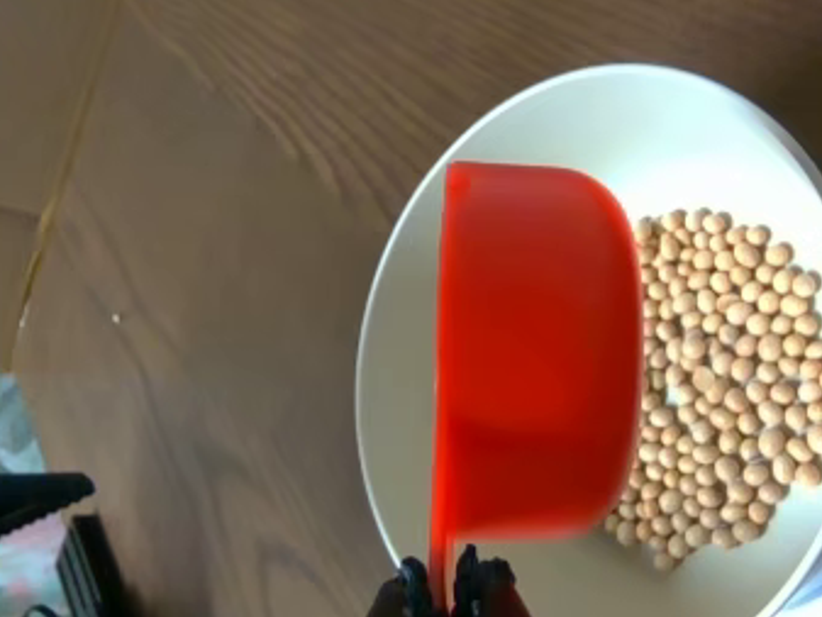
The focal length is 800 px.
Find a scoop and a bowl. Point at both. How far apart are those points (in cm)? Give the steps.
Scoop: pixel (537, 264), depth ≈ 9.9 cm
Bowl: pixel (640, 125), depth ≈ 23.0 cm
Gap across the image ≈ 7.4 cm
Depth gap = 23.0 - 9.9 = 13.1 cm
Distance = √(gap across the image² + depth gap²) = √(7.4² + 13.1²) = 15.0 cm
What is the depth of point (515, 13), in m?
0.38
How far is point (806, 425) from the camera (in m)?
0.22
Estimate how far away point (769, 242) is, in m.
0.24
